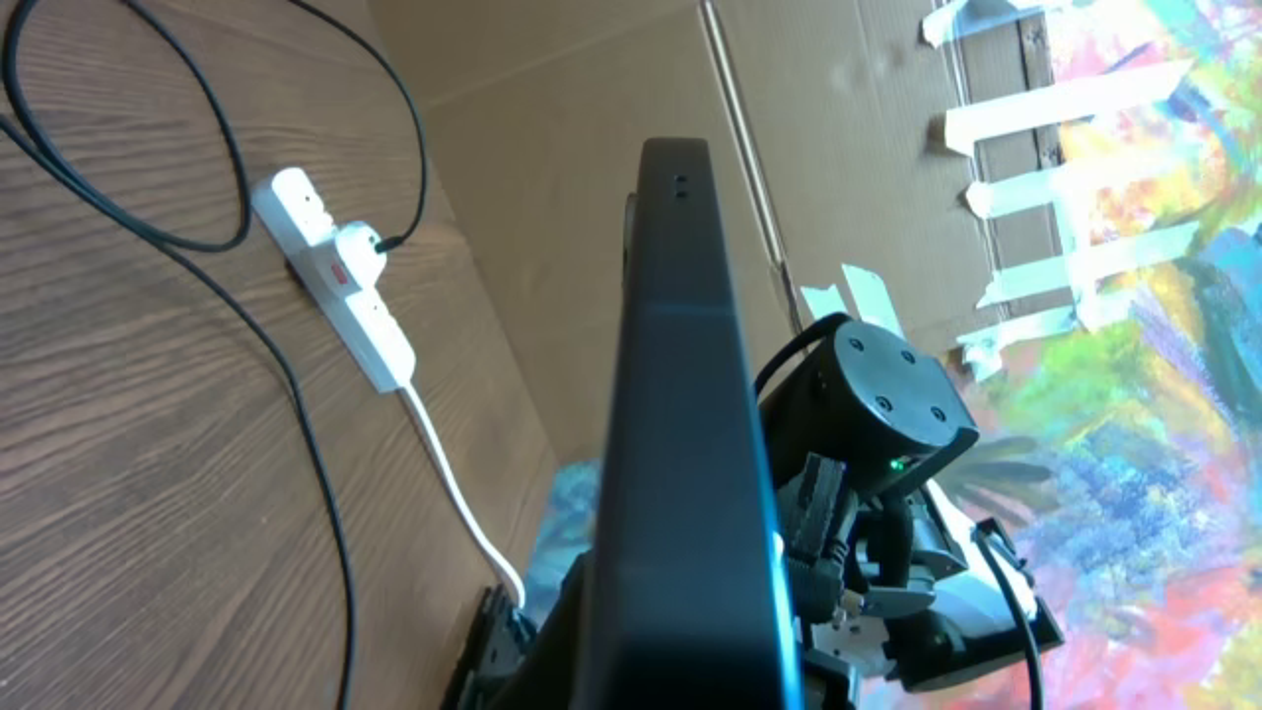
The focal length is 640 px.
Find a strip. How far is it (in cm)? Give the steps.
Position in the image: (1111, 91)
Opposite edges: (945, 136), (1184, 76)
Apparent size = sqrt((1184 - 945)^2 + (136 - 76)^2) = 246 px
True size: about 32.8 cm
Distance from the camera = focal length * true size / apparent size = 640 * 32.8 / 246 = 85.3 cm
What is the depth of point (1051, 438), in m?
1.06
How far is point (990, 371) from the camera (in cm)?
102.1
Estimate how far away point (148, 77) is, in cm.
43.0
